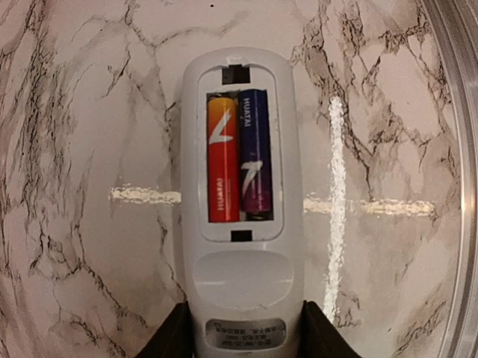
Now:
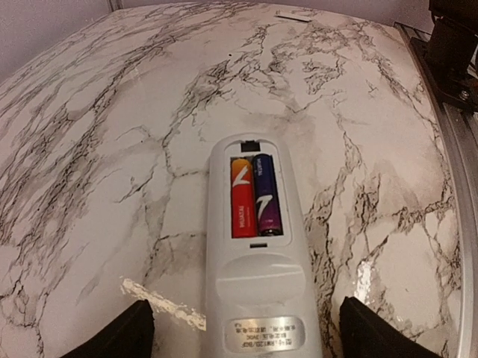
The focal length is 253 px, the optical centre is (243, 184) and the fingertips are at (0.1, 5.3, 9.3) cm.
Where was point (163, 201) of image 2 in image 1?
[153, 73]
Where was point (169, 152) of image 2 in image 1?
[137, 27]
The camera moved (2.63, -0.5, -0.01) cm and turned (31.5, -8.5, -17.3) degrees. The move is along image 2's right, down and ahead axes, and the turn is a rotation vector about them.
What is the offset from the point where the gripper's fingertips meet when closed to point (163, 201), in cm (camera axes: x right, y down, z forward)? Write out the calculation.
In image 1: (153, 73)
Lens distortion: large, but it mostly cancels out here
With the camera's turn undone = (153, 73) rotated by (-31.5, 8.5, 17.3) degrees = (212, 205)
Parallax in x = 212 - 163 = 49 px
Pixels from centre = 212 - 243 = -31 px
Depth = (focal length · move right - pixels from centre · move ahead) / parallax = (253 · 2.63 - (-31) · (-0.01)) / 49 = (665.39 - 0.31) / 49 = 665.08 / 49 = 13.6 cm
Right of the camera ≈ -4.5 cm
Down from the camera ≈ 1.0 cm
From the fingertips = (right, down, depth) - fingertips = (-4.5, 1.0, 13.6) - (0.1, 5.3, 9.3) = (-4.6, -4.3, 4.3) cm
Between the fingers? no
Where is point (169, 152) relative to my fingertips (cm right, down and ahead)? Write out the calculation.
In image 1: (137, 27)
Lens distortion: too large to triangulate
Depth by eye ≈ 16.0 cm
Right of the camera ≈ -4.9 cm
Down from the camera ≈ -2.1 cm
From the fingertips = (right, down, depth) - fingertips = (-4.9, -2.1, 16.0) - (0.1, 5.3, 9.3) = (-5.0, -7.4, 6.7) cm
Between the fingers? no
